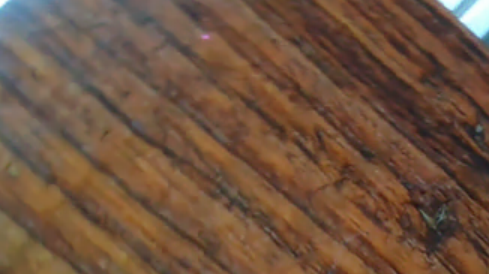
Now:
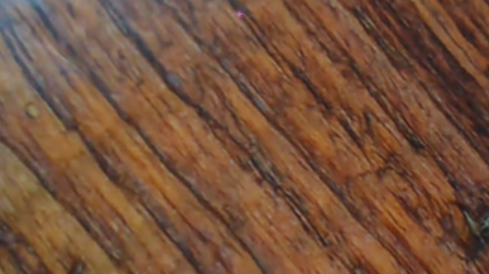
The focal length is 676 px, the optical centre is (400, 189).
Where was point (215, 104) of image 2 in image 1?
[177, 142]
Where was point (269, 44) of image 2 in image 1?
[219, 81]
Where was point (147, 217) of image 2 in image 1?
[131, 253]
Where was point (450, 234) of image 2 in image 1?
[410, 231]
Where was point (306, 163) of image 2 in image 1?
[269, 184]
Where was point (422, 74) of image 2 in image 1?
[363, 89]
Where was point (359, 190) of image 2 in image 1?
[320, 202]
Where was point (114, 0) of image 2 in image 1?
[73, 61]
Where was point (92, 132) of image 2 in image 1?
[69, 183]
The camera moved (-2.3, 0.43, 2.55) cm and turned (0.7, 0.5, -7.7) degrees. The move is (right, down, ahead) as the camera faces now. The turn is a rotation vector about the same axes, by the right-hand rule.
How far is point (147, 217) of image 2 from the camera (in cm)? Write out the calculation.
Match in image 1: (131, 253)
Lens distortion: small
Without the rotation = (131, 253) rotated by (-0.7, -0.5, 7.7) degrees = (117, 224)
Shift in x = 117 - 147 = -30 px
Pixels from centre = 117 - 400 = -283 px
Depth = (focal length · move right - pixels from centre · move ahead) / shift = (676 · (-2.3) - (-283) · 2.55) / (-30) = (-1554.8 - (-721.65)) / (-30) = -833.15 / (-30) = 27.8 cm
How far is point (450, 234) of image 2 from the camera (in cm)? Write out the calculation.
Match in image 1: (410, 231)
Lens distortion: small
Without the rotation = (410, 231) rotated by (-0.7, -0.5, 7.7) degrees = (398, 240)
Shift in x = 398 - 450 = -52 px
Pixels from centre = 398 - 400 = -2 px
Depth = (focal length · move right - pixels from centre · move ahead) / shift = (676 · (-2.3) - (-2) · 2.55) / (-52) = (-1554.8 - (-5.1)) / (-52) = -1549.7 / (-52) = 29.8 cm
